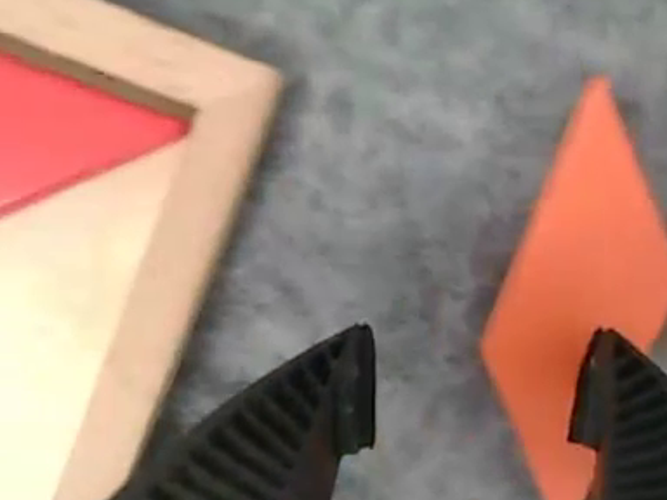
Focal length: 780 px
Input: From the camera's point of view, is the spot at (172, 466) or the spot at (535, 405) farther away?
Output: The more distant is the spot at (535, 405).
Input: please estimate depth for the orange parallelogram seen at (584, 245)
Output: 12.9 cm, roughly.
Input: How far off is the spot at (287, 106) from whoever took this picture?
Output: I'd estimate 13.1 cm.
Input: Judging from the image, how far is the orange parallelogram seen at (584, 245) from the spot at (287, 106)?
Output: My estimate is 5.5 cm.
Input: What is the true 3D distance from the spot at (172, 466) to the spot at (501, 292)?
Output: I'd say 6.2 cm.
Input: Distance between the spot at (535, 405) and the spot at (384, 282) please
Output: Roughly 3.3 cm.
Input: does the camera sit more than 31 cm from the spot at (454, 96)
(yes/no)
Output: no
Input: Let me know whether the spot at (501, 292) is farther from the camera than 30 cm. (yes/no)
Output: no
